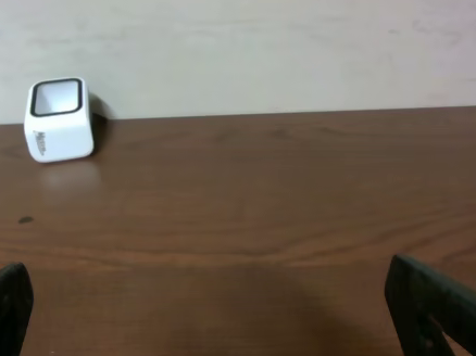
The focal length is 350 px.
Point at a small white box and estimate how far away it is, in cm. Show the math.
Pixel: (59, 116)
Opposite edges: (24, 124), (90, 116)
Apparent size = sqrt((90 - 24)^2 + (124 - 116)^2) = 66 px
Real size: about 8.6 cm
Distance = focal length * real size / apparent size = 350 * 8.6 / 66 = 45.6 cm
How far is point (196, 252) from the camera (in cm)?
33.4
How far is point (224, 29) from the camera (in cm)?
53.2
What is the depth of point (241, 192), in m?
0.413
